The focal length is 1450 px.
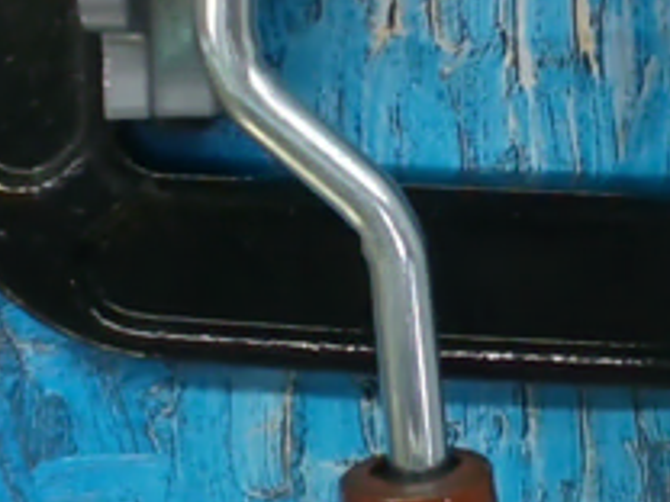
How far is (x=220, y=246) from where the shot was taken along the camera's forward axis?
31.5 centimetres

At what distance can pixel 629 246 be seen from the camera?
1.018ft

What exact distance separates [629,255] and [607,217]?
0.010 m

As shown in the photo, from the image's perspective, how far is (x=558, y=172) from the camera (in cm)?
31.8

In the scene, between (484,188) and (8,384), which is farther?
(8,384)

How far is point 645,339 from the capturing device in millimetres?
314

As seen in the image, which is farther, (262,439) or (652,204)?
(262,439)

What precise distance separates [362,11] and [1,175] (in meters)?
0.084

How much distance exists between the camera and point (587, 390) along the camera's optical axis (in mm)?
329

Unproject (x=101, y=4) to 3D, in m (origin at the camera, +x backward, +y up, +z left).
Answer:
(-0.276, 0.046, 0.043)

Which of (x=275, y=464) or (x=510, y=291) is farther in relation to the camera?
(x=275, y=464)

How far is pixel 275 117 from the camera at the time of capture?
0.260 m

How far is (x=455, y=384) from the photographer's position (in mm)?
332

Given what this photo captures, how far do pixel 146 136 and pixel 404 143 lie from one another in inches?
2.19

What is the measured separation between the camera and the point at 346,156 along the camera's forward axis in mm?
261

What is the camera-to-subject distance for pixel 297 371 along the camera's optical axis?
325 mm

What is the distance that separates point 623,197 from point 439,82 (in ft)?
0.157

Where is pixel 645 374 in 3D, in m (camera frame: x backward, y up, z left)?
(-0.316, -0.027, -0.068)

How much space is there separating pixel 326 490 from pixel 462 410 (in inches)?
1.45

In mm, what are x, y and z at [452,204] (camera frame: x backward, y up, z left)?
(-312, 10, -25)

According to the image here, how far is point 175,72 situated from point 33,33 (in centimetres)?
3.7
